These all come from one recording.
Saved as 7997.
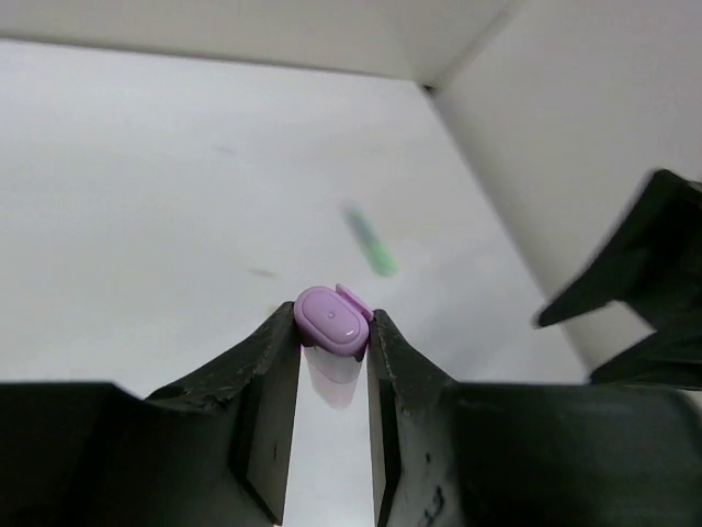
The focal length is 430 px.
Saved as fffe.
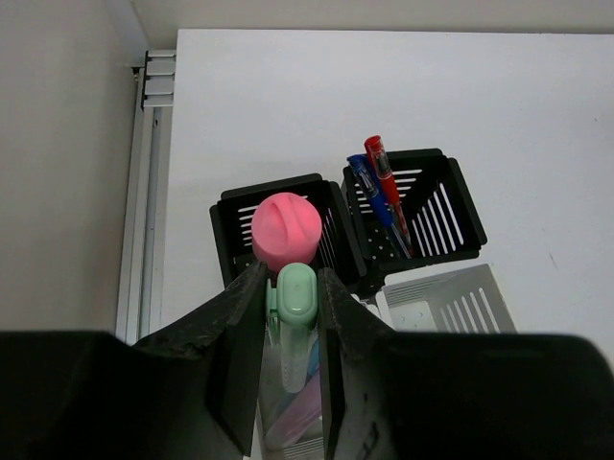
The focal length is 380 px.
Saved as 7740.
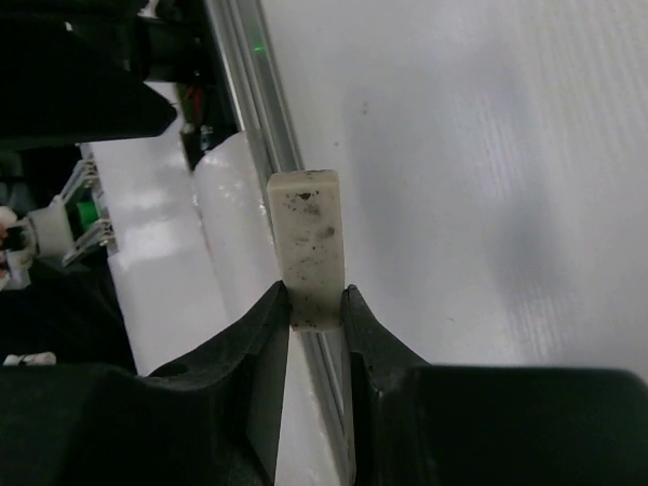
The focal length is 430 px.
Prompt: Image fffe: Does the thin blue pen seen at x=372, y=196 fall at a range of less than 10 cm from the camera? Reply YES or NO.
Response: NO.

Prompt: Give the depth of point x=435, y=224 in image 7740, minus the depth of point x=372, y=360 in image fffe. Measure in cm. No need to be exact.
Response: 24 cm.

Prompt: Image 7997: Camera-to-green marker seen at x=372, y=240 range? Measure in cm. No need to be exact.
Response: 60 cm.

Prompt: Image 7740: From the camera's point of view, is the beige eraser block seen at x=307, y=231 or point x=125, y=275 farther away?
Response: Point x=125, y=275.

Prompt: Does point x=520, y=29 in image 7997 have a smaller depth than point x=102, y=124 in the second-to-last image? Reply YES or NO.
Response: NO.

